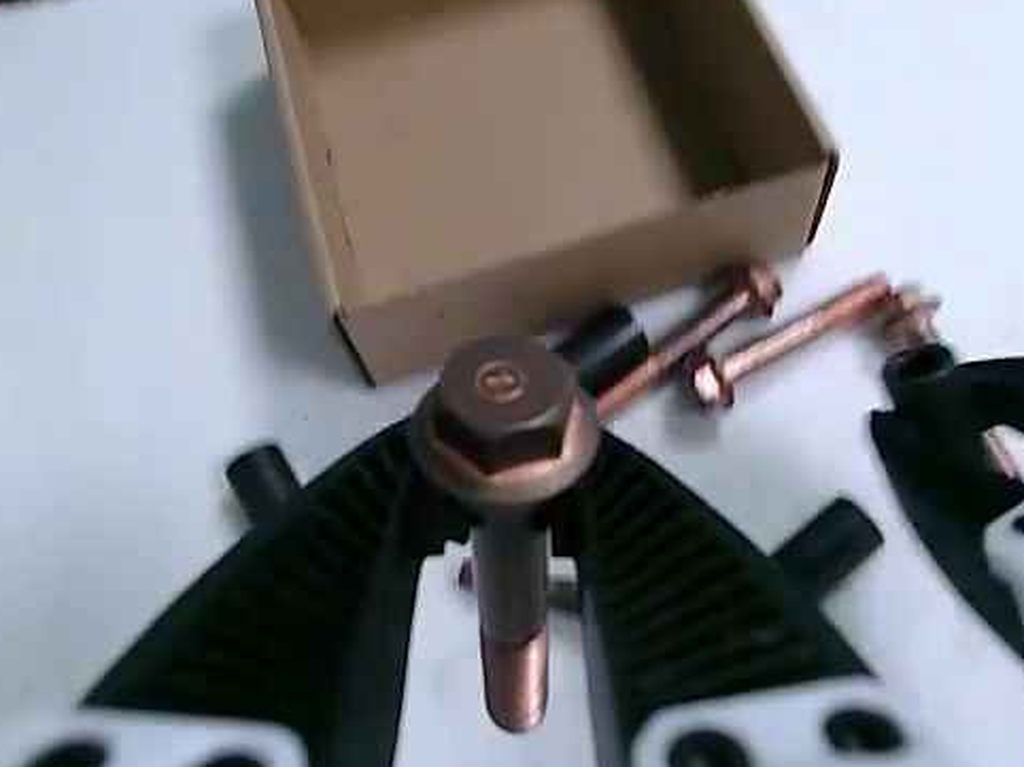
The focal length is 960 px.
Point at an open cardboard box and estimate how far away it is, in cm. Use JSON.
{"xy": [527, 117], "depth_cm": 37.5}
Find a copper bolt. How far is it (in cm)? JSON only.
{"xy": [508, 508], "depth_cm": 11.6}
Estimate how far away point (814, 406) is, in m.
0.302
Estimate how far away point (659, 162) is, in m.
0.359
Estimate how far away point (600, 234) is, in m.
0.287
